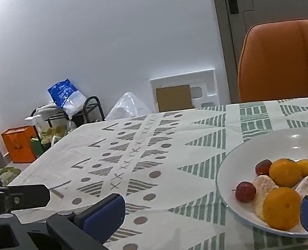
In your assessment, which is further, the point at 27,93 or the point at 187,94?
the point at 27,93

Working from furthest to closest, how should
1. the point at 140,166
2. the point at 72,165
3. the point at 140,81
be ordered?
the point at 140,81 > the point at 72,165 > the point at 140,166

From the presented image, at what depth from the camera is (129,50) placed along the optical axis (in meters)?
1.937

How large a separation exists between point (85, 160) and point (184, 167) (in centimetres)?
22.8

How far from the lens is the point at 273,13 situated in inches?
59.62

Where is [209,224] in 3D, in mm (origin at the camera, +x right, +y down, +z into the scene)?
(61, 116, 299)

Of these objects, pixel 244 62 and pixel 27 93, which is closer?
pixel 244 62

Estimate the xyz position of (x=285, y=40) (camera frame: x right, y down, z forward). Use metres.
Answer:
(0.397, -0.269, 0.754)

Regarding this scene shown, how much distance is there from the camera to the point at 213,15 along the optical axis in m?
1.652

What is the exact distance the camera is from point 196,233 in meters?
0.292

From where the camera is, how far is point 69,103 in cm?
206.0

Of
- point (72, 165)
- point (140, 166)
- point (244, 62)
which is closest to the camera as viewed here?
point (140, 166)

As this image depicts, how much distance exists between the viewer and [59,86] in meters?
2.076

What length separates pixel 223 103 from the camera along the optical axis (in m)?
1.865

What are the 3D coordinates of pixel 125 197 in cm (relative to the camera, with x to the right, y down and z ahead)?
(-4.5, 10.7, 40.1)

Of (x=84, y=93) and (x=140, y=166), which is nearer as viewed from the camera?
(x=140, y=166)

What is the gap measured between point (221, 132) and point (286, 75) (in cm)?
41.4

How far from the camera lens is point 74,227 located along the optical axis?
0.082m

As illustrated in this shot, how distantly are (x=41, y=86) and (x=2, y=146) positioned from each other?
0.975 meters

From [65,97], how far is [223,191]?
196.7cm

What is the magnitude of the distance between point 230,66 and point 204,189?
153.1 centimetres

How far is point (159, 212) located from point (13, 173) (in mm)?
2537

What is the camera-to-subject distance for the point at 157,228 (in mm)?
321
